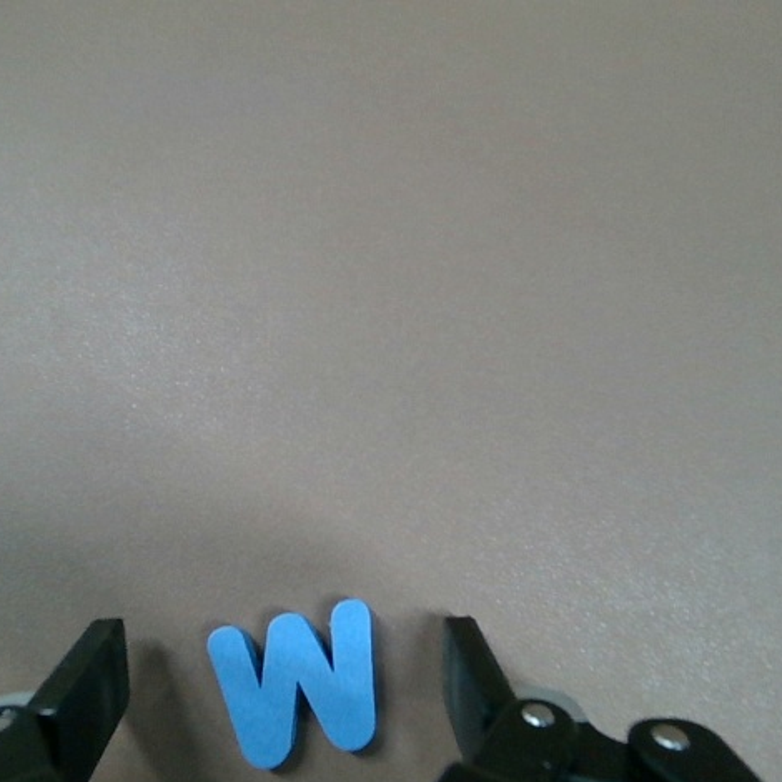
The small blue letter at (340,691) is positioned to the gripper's right.
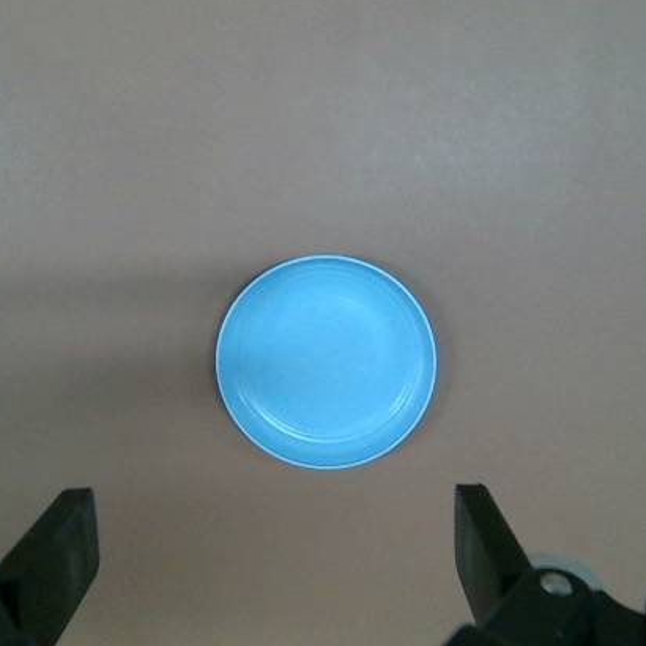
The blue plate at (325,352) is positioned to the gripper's right.
